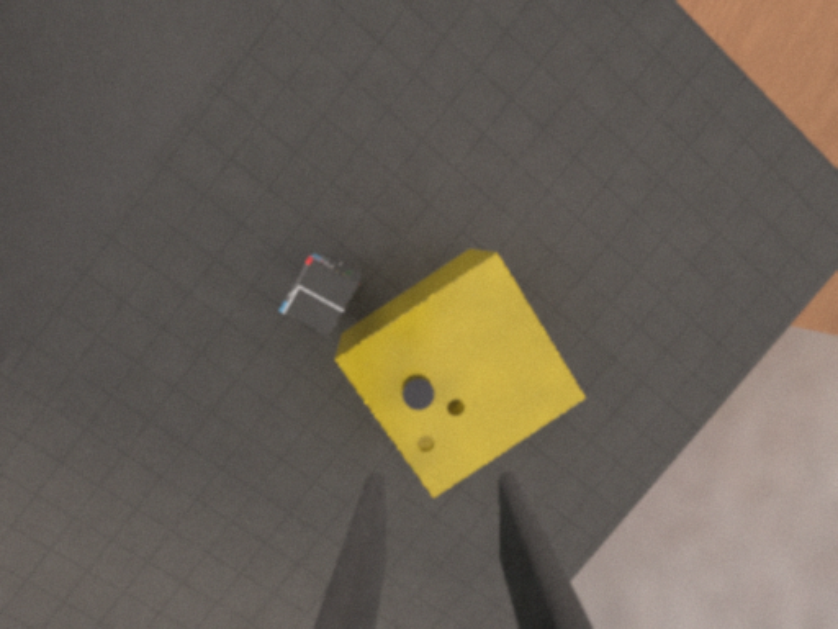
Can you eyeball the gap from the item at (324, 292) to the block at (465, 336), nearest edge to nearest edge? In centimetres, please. 1cm
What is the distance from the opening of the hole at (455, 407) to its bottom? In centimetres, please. 1cm
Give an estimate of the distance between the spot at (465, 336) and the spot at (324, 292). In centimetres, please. 6cm
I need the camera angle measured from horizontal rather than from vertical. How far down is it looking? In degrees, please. 79 degrees
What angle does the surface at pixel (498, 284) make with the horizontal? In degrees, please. 0 degrees
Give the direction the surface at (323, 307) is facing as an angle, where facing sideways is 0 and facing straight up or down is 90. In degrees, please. 90 degrees
